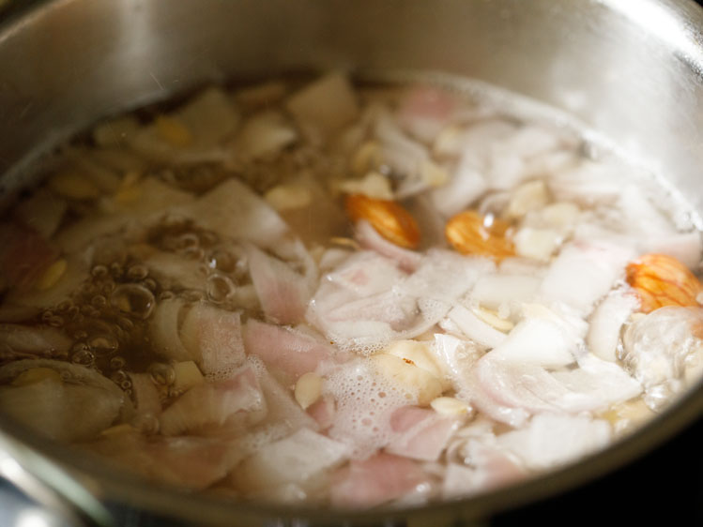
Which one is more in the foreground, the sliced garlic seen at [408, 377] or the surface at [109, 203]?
Going with the sliced garlic seen at [408, 377].
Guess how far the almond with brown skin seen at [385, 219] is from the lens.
About 31.2 cm.
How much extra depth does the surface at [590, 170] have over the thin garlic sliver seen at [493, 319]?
4.4 cm behind.
